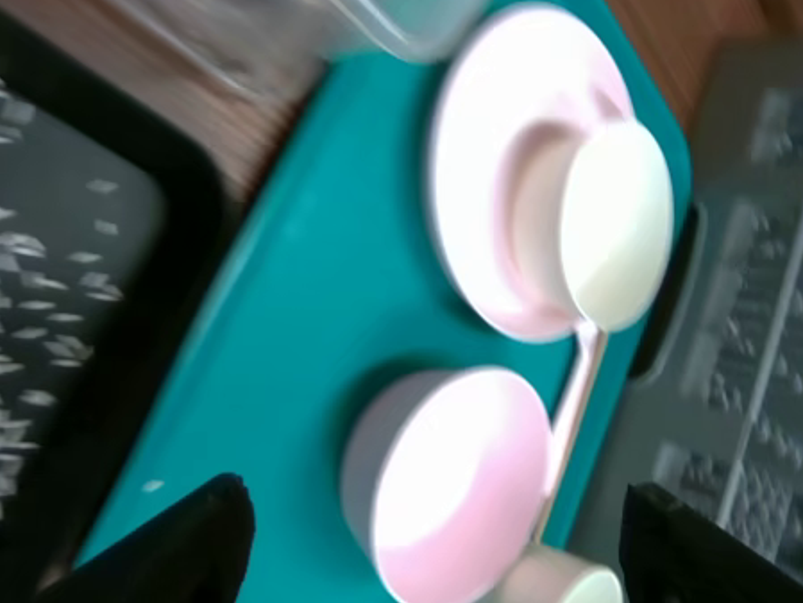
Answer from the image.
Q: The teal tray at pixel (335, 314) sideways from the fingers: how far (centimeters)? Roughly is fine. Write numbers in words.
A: Five centimetres left
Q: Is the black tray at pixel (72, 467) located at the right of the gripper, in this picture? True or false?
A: False
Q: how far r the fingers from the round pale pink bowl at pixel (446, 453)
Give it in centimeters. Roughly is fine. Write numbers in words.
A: Twenty-four centimetres
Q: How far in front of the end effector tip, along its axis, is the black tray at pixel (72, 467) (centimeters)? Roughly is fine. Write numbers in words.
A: Eight centimetres
